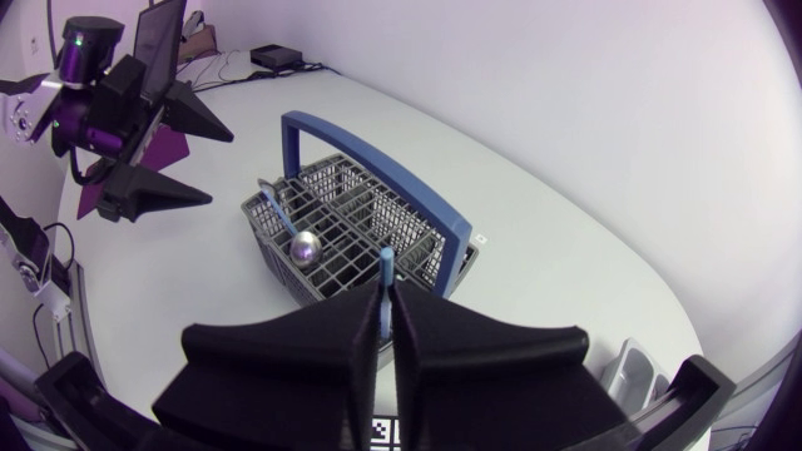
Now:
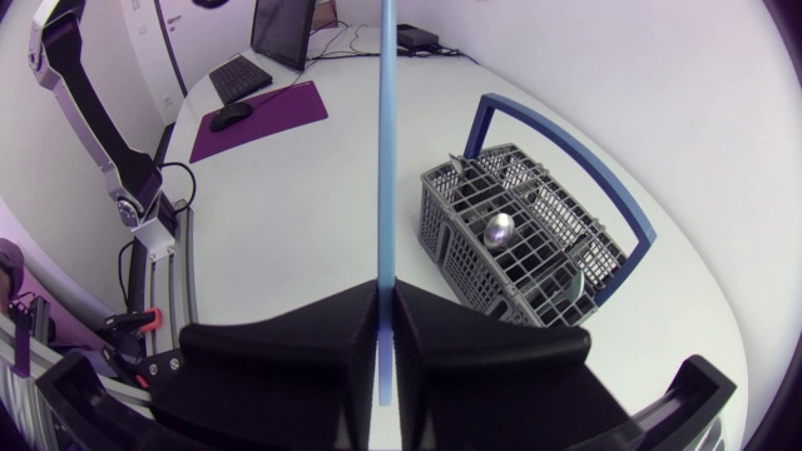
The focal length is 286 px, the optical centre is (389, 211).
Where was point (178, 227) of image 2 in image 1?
[71, 286]
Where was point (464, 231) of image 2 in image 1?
[277, 254]
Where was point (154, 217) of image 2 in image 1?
[49, 279]
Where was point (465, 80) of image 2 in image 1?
[328, 94]
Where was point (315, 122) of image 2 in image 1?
[178, 161]
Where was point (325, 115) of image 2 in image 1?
[187, 153]
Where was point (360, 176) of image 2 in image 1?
[214, 210]
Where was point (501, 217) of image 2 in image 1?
[305, 234]
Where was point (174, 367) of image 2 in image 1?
hidden
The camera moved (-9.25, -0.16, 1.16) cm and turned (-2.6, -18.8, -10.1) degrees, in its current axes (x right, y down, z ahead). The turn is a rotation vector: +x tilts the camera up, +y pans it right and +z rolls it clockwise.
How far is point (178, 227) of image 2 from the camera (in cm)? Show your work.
Match in image 1: (71, 286)
Lens distortion: too large to triangulate
Depth ≈ 37.0 cm
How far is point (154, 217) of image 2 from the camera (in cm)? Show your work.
Match in image 1: (49, 279)
Lens distortion: too large to triangulate
Depth ≈ 31.1 cm
